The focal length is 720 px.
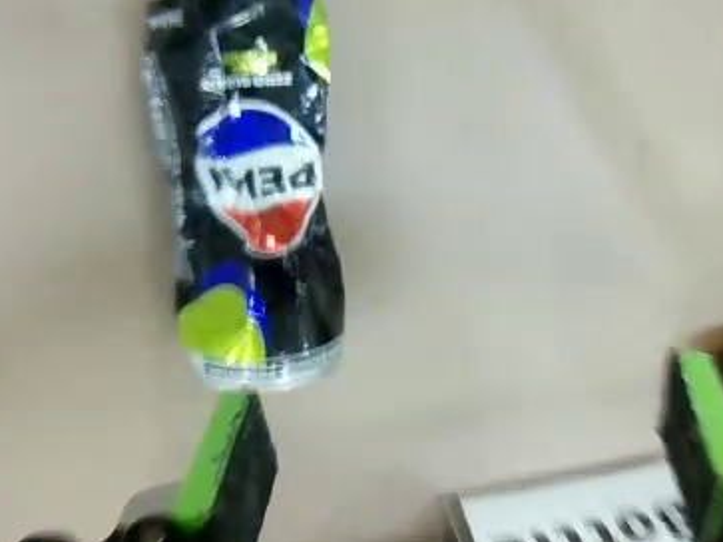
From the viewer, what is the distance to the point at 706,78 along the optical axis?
0.989 ft

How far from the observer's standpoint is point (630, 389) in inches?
12.70

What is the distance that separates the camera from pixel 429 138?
279mm

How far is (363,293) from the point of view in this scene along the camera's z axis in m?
0.28

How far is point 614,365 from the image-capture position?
317 mm

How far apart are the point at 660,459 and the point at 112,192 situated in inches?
11.22

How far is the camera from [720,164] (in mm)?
311

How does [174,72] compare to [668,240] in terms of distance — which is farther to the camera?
[668,240]

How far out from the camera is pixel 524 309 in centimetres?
30.2

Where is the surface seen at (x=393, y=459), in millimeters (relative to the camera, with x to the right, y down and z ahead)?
(14, 81, 302)

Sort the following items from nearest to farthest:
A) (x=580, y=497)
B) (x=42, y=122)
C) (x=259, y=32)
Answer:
(x=259, y=32)
(x=42, y=122)
(x=580, y=497)

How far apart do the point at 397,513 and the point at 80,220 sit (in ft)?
0.60

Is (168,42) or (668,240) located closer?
(168,42)

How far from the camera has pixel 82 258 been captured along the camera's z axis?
259 millimetres

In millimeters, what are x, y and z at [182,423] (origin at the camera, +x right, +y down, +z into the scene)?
(-71, 62, 280)

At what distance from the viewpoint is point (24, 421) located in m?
0.27

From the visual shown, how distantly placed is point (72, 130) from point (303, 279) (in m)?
0.11

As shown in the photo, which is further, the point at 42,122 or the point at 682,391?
the point at 42,122

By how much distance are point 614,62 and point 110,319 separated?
0.768 ft

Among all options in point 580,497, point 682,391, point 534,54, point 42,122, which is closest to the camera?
point 682,391

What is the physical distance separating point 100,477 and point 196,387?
0.189 ft

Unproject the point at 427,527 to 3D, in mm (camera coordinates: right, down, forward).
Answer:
(30, 116, 313)

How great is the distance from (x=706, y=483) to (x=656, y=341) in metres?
0.23
